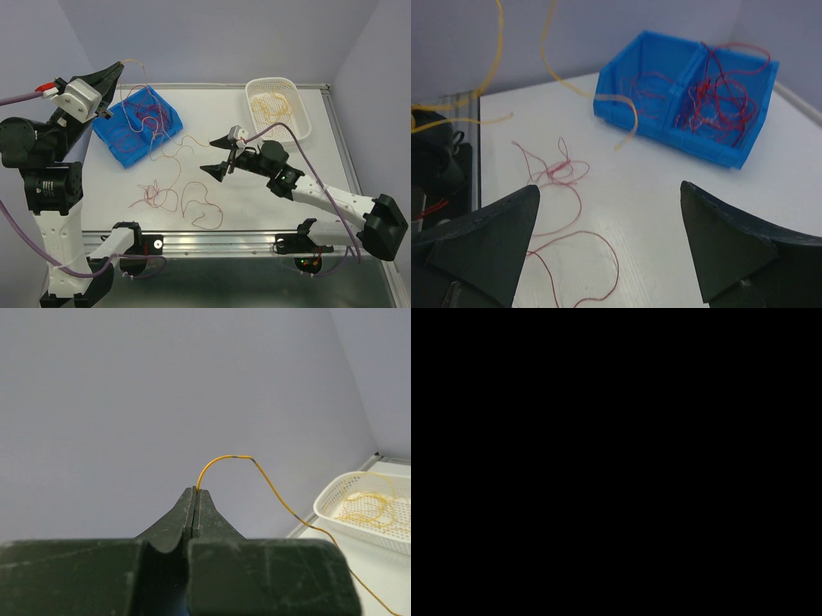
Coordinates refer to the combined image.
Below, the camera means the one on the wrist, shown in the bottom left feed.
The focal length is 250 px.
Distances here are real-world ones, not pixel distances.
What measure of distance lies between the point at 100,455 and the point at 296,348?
68.1 cm

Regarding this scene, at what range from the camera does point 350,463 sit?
998 mm

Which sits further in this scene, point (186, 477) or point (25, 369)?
point (186, 477)

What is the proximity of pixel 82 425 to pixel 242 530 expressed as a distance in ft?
1.924

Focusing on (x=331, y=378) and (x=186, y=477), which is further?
(x=331, y=378)

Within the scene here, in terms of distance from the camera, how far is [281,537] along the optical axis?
0.931 meters

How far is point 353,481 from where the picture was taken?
2.942ft

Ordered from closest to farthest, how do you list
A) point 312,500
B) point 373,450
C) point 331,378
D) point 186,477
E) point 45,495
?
point 45,495 → point 186,477 → point 331,378 → point 312,500 → point 373,450

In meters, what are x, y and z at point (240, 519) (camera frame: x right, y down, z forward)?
(0.111, 0.181, 0.845)

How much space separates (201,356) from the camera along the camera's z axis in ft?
2.248

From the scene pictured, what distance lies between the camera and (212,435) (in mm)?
746

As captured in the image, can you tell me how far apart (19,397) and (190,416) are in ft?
1.313

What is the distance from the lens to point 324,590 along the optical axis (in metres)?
0.029

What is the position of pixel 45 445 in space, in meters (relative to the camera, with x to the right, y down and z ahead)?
(-0.375, -0.046, 0.579)

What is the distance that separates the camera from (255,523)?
872mm

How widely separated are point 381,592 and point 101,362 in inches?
34.69

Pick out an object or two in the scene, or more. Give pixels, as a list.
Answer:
- thin yellow-orange wire strand (226, 457)

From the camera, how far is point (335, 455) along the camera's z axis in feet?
3.146
